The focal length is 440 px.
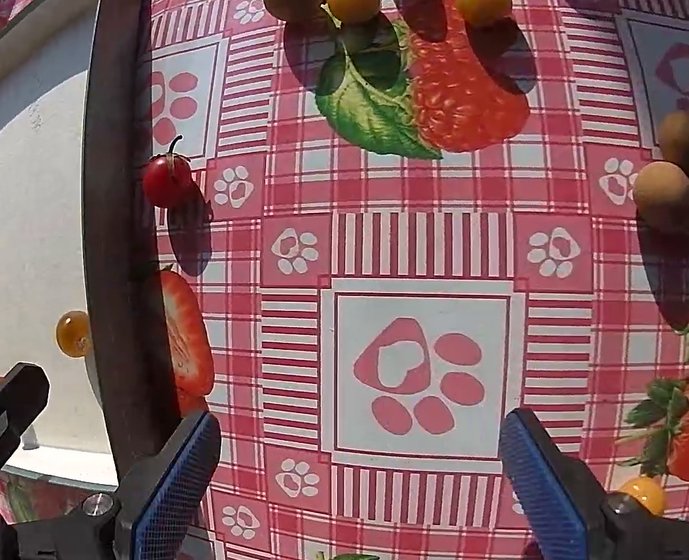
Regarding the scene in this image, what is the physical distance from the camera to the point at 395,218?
0.528ft

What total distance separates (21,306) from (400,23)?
0.849ft

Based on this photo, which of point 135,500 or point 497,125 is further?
point 497,125

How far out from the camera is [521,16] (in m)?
0.15

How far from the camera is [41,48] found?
222 mm

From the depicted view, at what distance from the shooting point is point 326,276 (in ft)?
0.55

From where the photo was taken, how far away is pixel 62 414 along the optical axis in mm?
205

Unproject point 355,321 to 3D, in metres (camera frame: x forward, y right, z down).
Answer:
(0.164, 0.004, 0.016)

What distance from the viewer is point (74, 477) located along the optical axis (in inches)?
6.60

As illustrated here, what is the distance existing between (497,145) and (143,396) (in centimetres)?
18.4

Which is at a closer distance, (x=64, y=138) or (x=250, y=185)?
(x=250, y=185)

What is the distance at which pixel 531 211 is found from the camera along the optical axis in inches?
5.79

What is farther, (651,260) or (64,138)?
(64,138)

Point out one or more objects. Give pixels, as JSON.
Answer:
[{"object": "stem", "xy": [177, 145]}, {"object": "yellow tomato", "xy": [642, 493]}]

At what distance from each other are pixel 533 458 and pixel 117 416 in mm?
158

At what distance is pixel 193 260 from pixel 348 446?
10.3 cm

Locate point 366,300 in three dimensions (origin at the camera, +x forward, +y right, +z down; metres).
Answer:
(0.163, 0.008, 0.008)

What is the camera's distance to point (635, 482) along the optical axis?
0.13 meters
